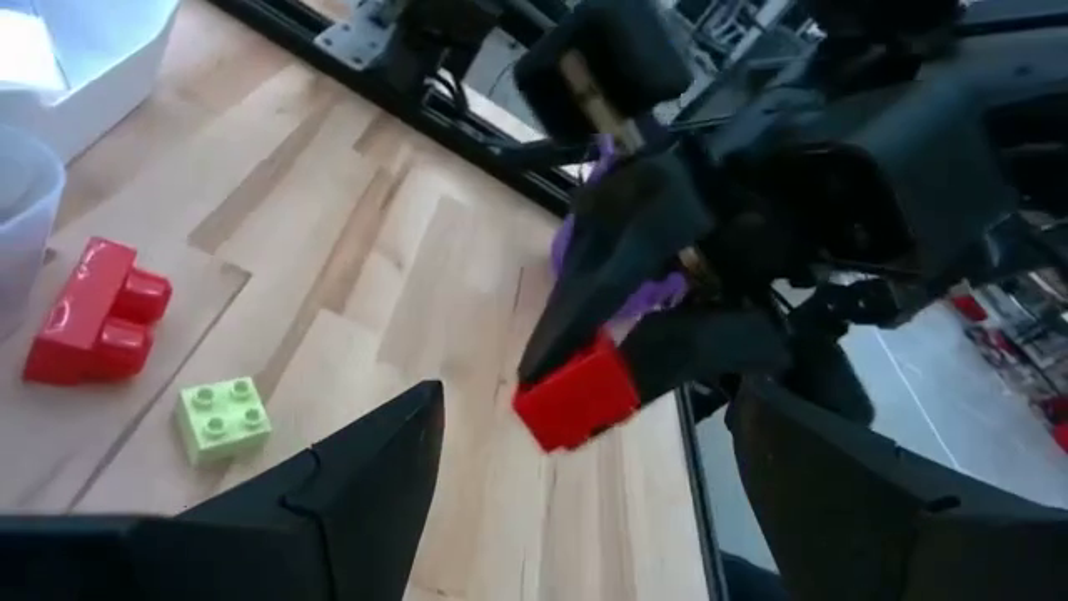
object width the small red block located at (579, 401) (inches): 0.8
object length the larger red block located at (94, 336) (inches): 2.6
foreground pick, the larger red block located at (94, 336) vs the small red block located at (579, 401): small red block
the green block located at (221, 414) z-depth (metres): 0.251
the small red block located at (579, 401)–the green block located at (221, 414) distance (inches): 7.4
